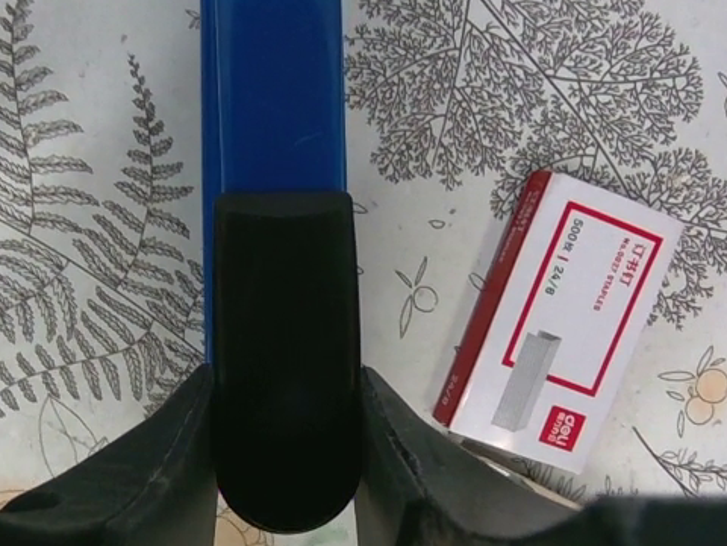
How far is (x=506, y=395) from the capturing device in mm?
166

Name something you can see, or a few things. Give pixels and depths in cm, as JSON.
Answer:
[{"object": "blue stapler", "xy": [271, 82], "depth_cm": 11.9}]

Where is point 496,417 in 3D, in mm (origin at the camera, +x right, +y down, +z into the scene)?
(32, 36, 166)

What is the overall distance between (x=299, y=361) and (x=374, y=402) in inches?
0.61

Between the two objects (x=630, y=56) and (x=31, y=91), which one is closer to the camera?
(x=31, y=91)

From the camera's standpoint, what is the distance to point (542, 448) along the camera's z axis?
16.9 centimetres

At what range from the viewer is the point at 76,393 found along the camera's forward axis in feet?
0.509

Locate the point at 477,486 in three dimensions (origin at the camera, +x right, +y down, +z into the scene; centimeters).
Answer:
(1.4, 2.6, 8.2)

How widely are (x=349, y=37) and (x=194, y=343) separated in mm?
85

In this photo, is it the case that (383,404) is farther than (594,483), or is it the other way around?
(594,483)

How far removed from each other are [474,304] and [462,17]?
0.072 metres

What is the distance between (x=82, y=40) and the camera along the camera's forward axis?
0.150m

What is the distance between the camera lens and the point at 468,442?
175mm

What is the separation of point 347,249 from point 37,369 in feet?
0.293

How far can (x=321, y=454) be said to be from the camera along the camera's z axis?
4.54 inches

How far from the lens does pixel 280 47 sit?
119mm

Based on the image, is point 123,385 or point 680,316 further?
point 680,316

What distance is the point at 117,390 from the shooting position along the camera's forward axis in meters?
0.157
